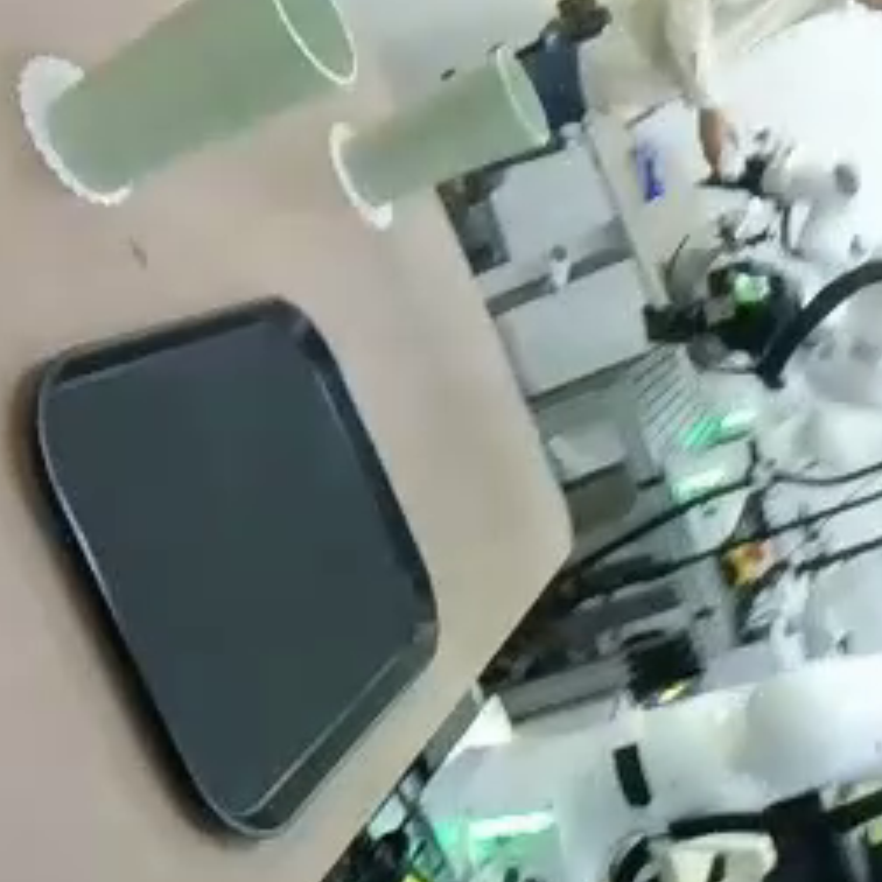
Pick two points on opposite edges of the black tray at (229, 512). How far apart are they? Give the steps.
Physical span ≈ 27.3 cm
Opposite edges: (145, 333), (339, 756)
Span in the image = √((339 − 145)² + (756 − 333)²) = 465 px
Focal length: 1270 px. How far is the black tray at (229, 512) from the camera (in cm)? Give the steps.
Distance from the camera = focal length × physical span ÷ span in the image = 1270 × 27.3 ÷ 465 = 74.6 cm
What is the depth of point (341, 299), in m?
1.024
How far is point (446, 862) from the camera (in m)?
1.073
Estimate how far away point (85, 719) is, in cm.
56.4
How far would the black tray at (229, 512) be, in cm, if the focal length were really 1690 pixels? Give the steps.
Distance from the camera = focal length × physical span ÷ span in the image = 1690 × 27.3 ÷ 465 = 99.2 cm
